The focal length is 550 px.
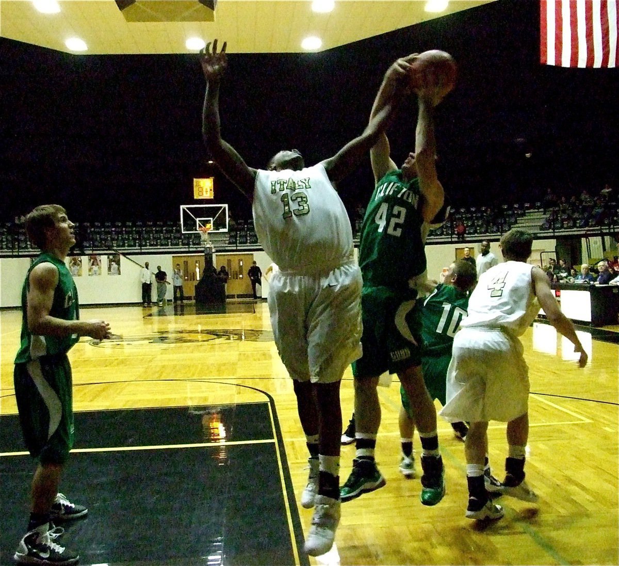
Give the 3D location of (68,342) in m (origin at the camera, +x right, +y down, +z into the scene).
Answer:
(-1.10, 0.27, 2.54)

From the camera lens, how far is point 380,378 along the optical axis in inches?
121

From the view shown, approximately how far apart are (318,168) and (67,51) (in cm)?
618

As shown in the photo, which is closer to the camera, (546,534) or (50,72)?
(546,534)

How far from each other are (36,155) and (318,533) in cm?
1765

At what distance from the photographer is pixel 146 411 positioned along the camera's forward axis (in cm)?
482

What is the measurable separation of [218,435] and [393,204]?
2.31 m

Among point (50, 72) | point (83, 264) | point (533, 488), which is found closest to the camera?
point (533, 488)

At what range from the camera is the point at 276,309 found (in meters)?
2.30

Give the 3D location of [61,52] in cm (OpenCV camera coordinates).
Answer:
(-372, -346, 830)

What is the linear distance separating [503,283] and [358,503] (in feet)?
4.49

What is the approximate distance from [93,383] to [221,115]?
8750 mm

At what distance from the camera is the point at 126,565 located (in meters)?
2.24

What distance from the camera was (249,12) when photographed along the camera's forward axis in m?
5.89

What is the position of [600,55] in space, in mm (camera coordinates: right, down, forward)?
(2593, -2029, 4938)

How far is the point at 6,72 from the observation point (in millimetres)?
8734

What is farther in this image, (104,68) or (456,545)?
(104,68)

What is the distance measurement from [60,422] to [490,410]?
2.01m

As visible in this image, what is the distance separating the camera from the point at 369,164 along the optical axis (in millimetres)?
18469

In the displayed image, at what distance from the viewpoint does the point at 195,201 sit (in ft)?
77.6

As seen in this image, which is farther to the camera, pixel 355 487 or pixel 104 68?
pixel 104 68

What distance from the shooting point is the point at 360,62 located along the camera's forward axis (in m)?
9.53

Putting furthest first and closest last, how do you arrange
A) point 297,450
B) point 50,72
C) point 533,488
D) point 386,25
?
1. point 50,72
2. point 386,25
3. point 297,450
4. point 533,488
